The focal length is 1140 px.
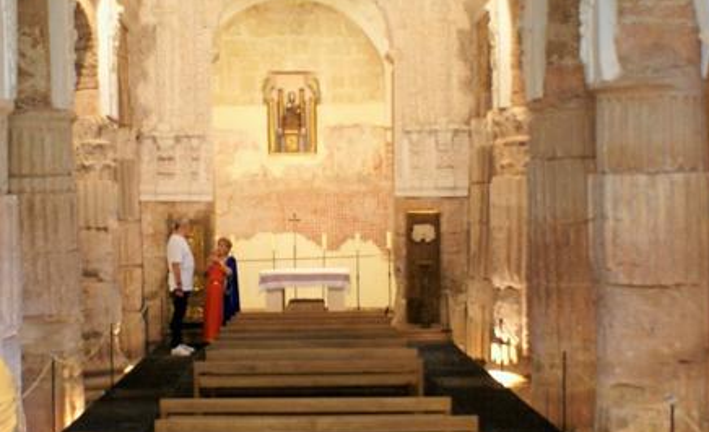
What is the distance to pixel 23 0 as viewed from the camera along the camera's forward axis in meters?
9.95

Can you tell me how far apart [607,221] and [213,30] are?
32.8 feet

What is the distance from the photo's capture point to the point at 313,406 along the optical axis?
23.6 ft

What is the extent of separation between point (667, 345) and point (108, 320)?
8.04 meters

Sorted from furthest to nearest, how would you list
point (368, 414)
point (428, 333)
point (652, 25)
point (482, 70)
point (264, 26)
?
point (264, 26) → point (482, 70) → point (428, 333) → point (652, 25) → point (368, 414)

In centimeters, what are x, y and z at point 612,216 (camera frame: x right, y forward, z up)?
(188, 843, 0)

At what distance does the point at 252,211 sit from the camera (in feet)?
71.1

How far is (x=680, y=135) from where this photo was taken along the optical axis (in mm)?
8408

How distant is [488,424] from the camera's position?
908 cm

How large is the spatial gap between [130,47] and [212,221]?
2.92m

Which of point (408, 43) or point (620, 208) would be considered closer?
point (620, 208)

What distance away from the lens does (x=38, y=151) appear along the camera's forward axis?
10417 mm

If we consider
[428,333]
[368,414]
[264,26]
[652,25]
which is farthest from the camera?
[264,26]

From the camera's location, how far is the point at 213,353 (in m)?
9.48

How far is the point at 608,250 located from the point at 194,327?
377 inches

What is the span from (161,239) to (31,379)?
6.55 m

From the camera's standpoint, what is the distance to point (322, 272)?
19187 mm

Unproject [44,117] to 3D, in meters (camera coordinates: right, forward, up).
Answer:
(-2.89, 10.46, 0.92)

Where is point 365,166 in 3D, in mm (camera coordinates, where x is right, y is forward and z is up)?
(197, 21869, 962)

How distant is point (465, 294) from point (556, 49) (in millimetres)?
6580

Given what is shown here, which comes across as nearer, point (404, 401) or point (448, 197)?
point (404, 401)

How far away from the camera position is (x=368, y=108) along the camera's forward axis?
72.5 feet

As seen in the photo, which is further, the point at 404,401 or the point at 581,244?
the point at 581,244
